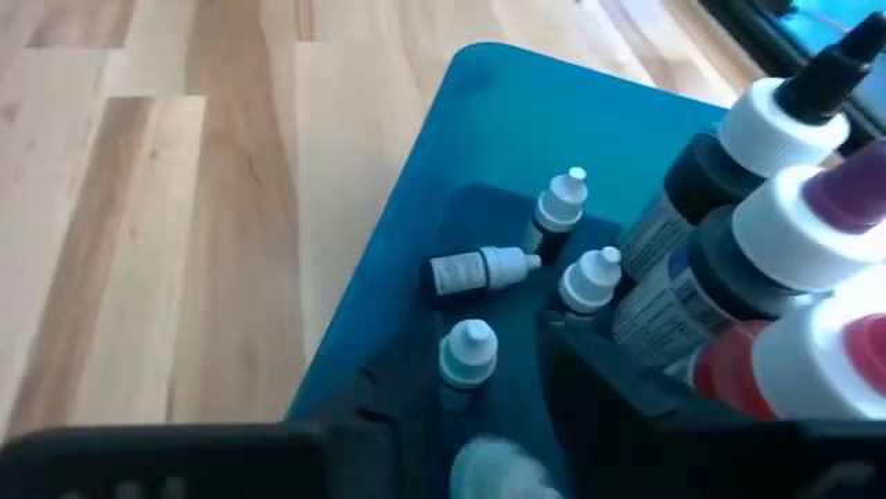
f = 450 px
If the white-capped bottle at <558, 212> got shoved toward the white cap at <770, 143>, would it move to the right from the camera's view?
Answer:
yes
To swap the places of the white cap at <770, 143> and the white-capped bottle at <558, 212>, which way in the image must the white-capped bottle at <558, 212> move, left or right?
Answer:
right
